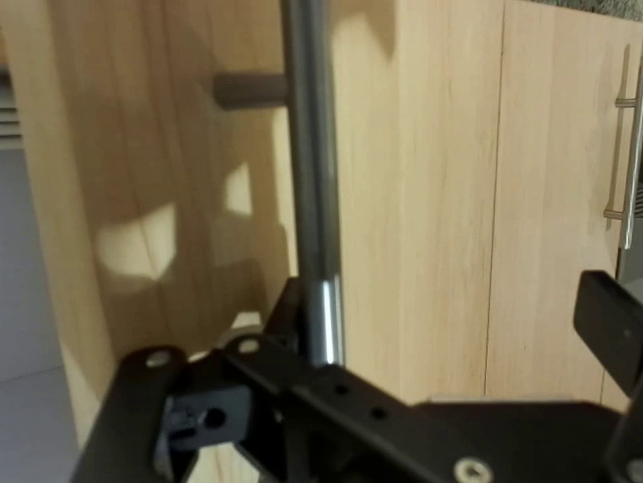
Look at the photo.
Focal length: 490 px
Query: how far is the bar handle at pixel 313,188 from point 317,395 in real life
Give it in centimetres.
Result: About 5.8 centimeters.
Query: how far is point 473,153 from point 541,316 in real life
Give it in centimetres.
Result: About 22.1 centimeters.
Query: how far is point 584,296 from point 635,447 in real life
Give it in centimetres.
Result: About 8.9 centimeters.
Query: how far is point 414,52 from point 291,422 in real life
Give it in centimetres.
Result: About 33.2 centimeters.
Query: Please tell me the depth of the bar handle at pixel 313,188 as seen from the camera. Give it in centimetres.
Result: About 13.0 centimeters from the camera.
